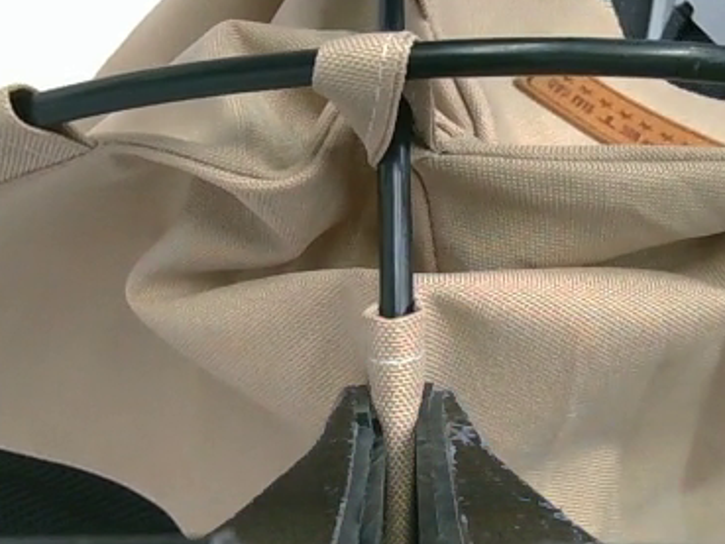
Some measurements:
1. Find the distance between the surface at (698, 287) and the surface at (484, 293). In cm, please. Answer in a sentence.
distance from the surface at (698, 287) to the surface at (484, 293) is roughly 5.1cm
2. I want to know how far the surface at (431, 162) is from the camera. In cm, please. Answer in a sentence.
The range from the camera to the surface at (431, 162) is 14.6cm.
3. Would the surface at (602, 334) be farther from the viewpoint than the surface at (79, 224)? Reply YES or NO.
NO
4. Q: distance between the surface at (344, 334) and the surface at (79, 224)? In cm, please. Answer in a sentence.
The Euclidean distance from the surface at (344, 334) to the surface at (79, 224) measures 6.9cm.
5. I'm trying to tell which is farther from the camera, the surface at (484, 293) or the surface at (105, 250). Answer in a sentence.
Looking at the surface at (484, 293) and the surface at (105, 250), the one further back is the surface at (105, 250).
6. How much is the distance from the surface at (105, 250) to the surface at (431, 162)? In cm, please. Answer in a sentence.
The Euclidean distance from the surface at (105, 250) to the surface at (431, 162) measures 8.2cm.
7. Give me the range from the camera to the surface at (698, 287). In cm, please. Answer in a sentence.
Relative to the camera, the surface at (698, 287) sits at a depth of 15.9cm.
